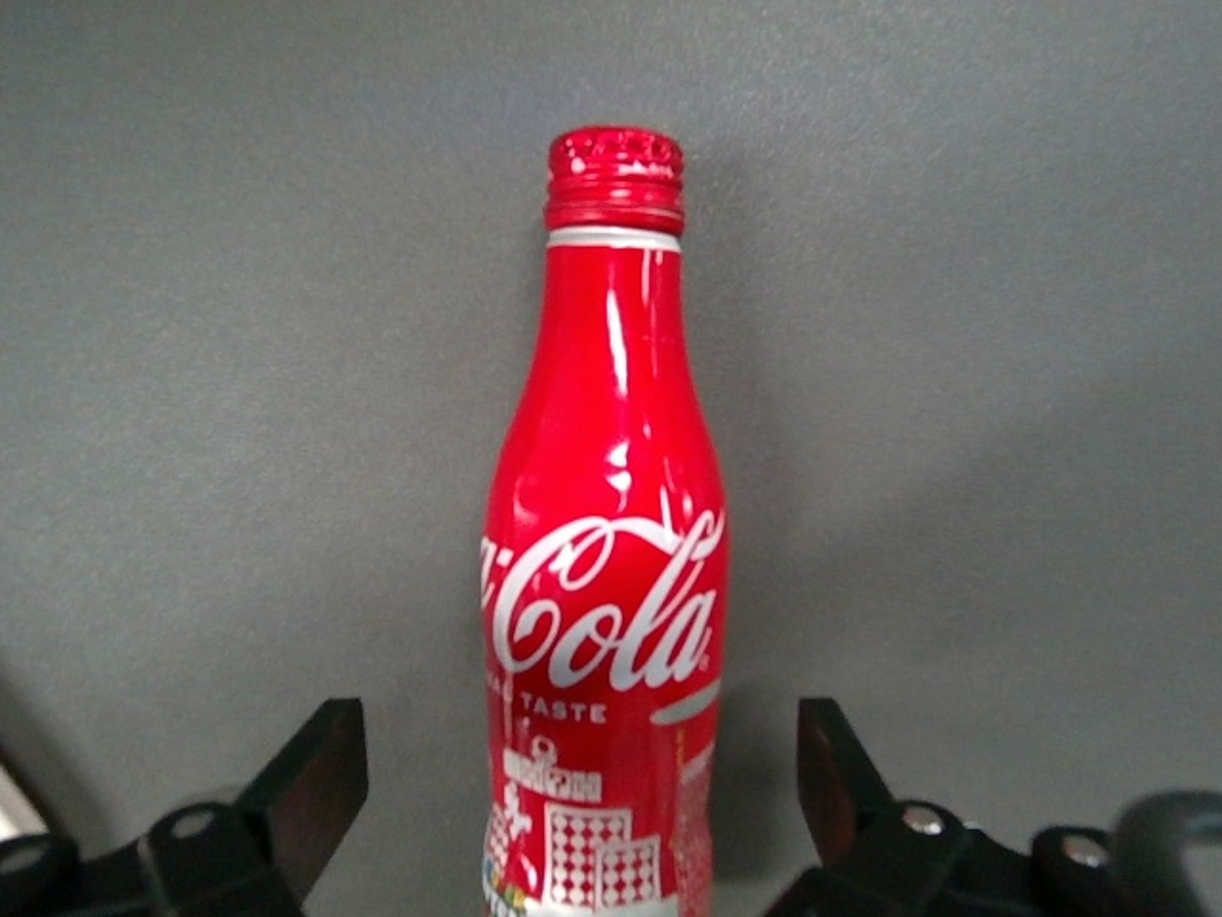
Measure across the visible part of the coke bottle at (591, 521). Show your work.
True span ≈ 4.7 cm
Opposite edges: (485, 521), (726, 521)
Apparent span = 726 − 485 = 241 px
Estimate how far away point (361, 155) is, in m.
0.17
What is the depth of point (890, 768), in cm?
19.0
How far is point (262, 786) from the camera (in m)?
0.11
